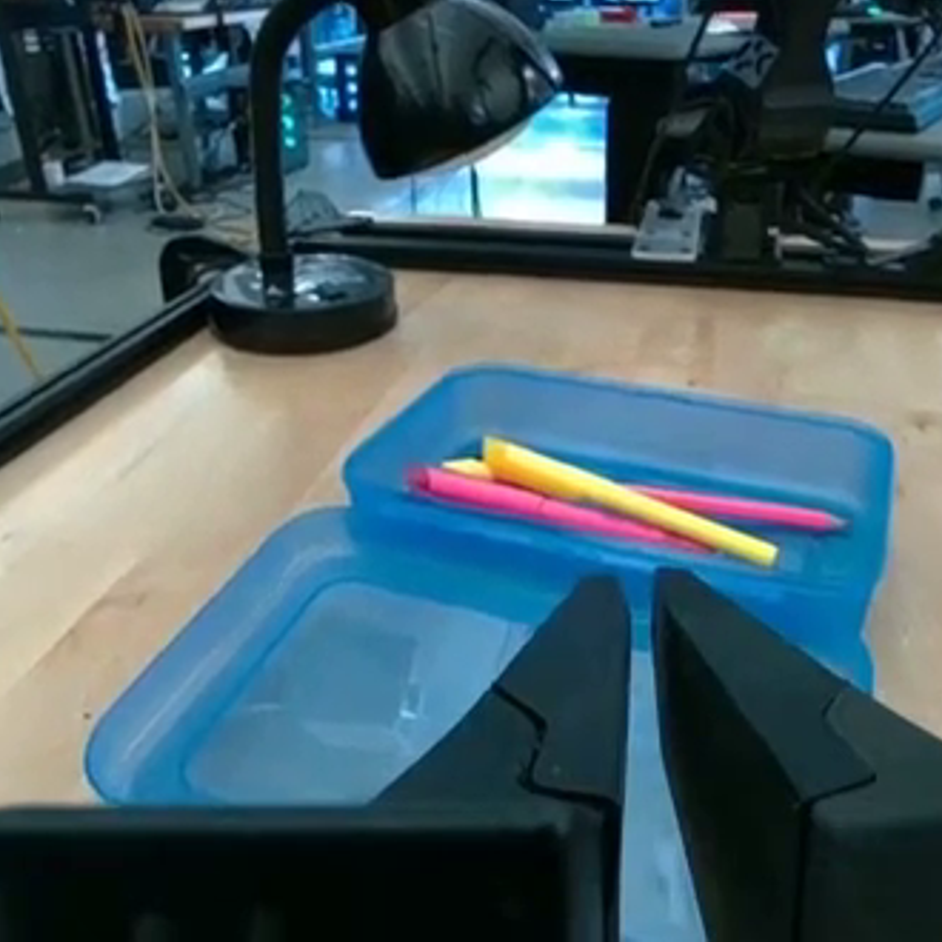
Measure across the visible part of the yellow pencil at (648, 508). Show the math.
True size: about 14.2 cm
Endpoints: (483, 453), (778, 552)
Size in pixels = sqrt((778 - 483)^2 + (552 - 453)^2) = 311 px
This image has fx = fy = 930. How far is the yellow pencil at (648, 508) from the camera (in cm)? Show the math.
Distance from the camera = focal length * true size / size in pixels = 930 * 14.2 / 311 = 42.5 cm
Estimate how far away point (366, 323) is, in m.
0.65
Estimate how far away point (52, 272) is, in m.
3.70
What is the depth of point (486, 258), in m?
0.80
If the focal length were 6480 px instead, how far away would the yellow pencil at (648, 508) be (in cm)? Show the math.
Distance from the camera = focal length * true size / size in pixels = 6480 * 14.2 / 311 = 295.9 cm
